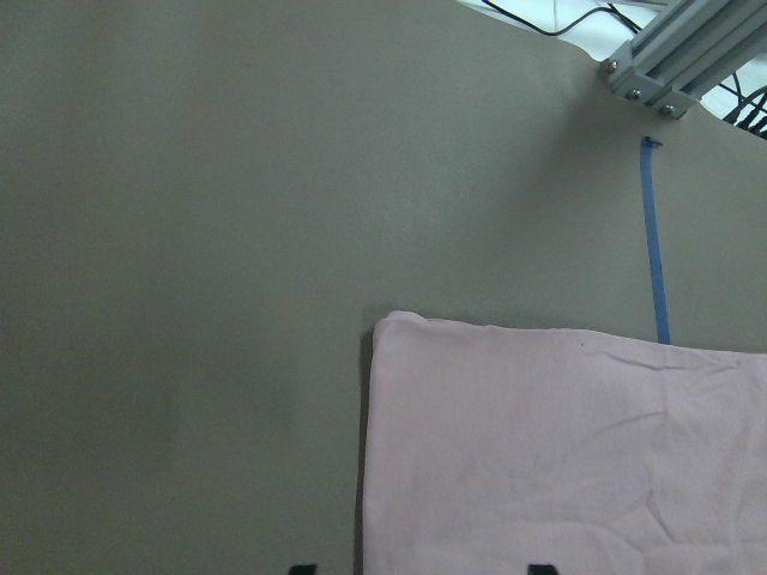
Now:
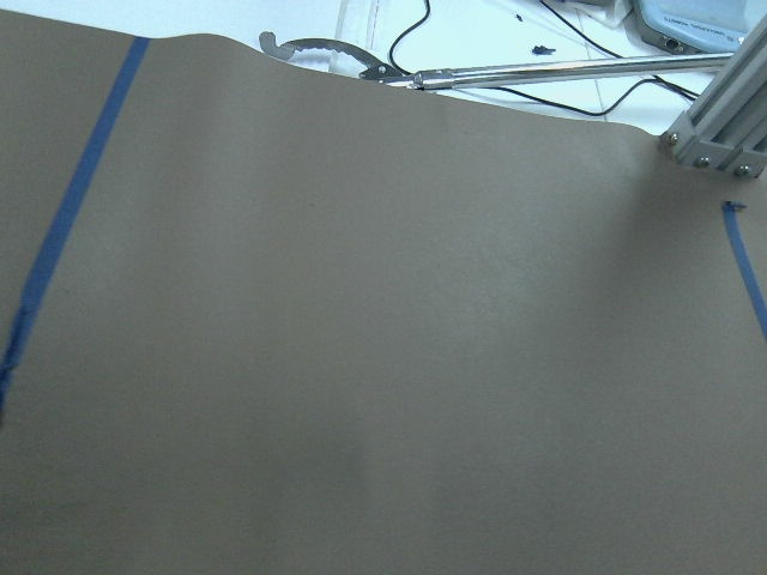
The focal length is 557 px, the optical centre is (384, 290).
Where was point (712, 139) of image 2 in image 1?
[647, 73]
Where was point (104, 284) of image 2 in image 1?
[14, 108]
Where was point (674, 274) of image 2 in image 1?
[585, 196]
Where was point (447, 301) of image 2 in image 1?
[372, 185]
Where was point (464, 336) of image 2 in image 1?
[383, 220]
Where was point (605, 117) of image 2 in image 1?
[557, 38]
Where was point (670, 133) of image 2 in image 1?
[611, 60]
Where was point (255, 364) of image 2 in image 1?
[172, 216]
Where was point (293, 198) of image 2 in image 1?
[228, 53]
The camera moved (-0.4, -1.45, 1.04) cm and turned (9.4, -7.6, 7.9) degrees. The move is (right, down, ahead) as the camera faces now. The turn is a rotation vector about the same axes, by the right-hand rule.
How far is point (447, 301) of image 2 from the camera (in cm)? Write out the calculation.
In image 1: (372, 185)
Lens distortion: small
Without the rotation = (372, 185) rotated by (-9.4, 7.6, -7.9) degrees = (438, 275)
Parallax in y = 275 - 301 = -26 px
Pixels from centre = 275 - 290 = -15 px
Depth = (focal length * move down - pixels from centre * move ahead) / parallax = (557 * (-1.45) - (-15) * 1.04) / (-26) = (-807.65 - (-15.6)) / (-26) = -792.05 / (-26) = 30.5 cm
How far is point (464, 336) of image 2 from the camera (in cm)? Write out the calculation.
In image 1: (383, 220)
Lens distortion: small
Without the rotation = (383, 220) rotated by (-9.4, 7.6, -7.9) degrees = (454, 307)
Parallax in y = 307 - 336 = -29 px
Pixels from centre = 307 - 290 = 17 px
Depth = (focal length * move down - pixels from centre * move ahead) / parallax = (557 * (-1.45) - 17 * 1.04) / (-29) = (-807.65 - 17.68) / (-29) = -825.33 / (-29) = 28.5 cm
